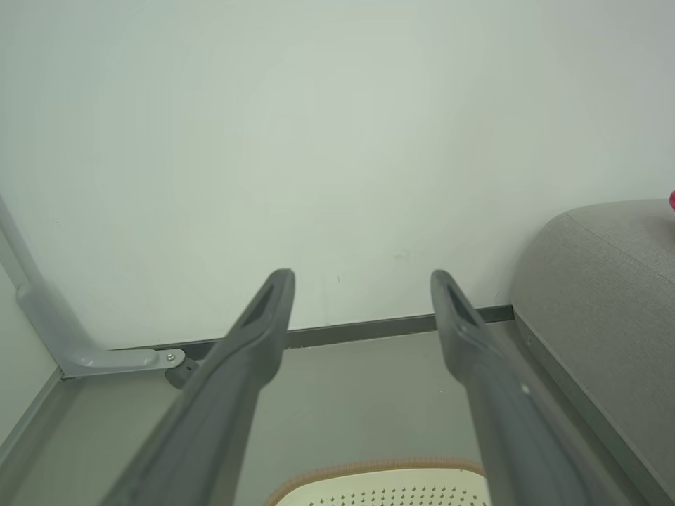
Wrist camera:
Q: At what distance from the camera does the point at x=413, y=304 appear in cm? No need to be exact.
A: 76 centimeters
Q: What's farther from the viewpoint: the seat seen at x=654, y=351 or the point at x=40, y=154?
A: the point at x=40, y=154
Q: the point at x=662, y=365 vs the point at x=389, y=147, which is further away
A: the point at x=389, y=147
Q: depth of the point at x=126, y=185
Answer in cm. No need to be exact.
A: 55 centimeters
